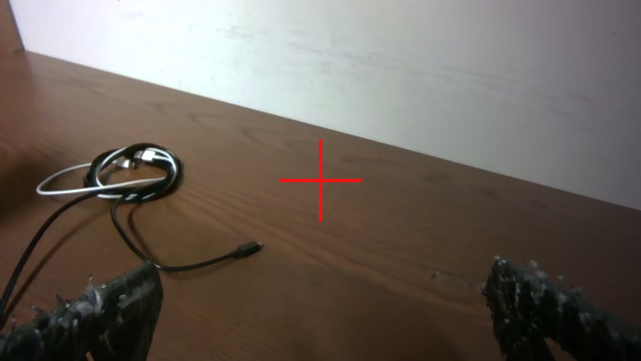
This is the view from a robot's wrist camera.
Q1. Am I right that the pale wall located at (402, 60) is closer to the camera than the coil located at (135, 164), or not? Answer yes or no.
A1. No.

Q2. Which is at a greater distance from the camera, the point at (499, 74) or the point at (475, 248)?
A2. The point at (499, 74).

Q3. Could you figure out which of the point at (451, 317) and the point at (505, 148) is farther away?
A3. The point at (505, 148).

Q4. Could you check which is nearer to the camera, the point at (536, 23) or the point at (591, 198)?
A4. The point at (536, 23).

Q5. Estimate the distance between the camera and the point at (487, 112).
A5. Around 539 millimeters.

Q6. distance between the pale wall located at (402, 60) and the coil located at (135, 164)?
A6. Around 443 millimeters.

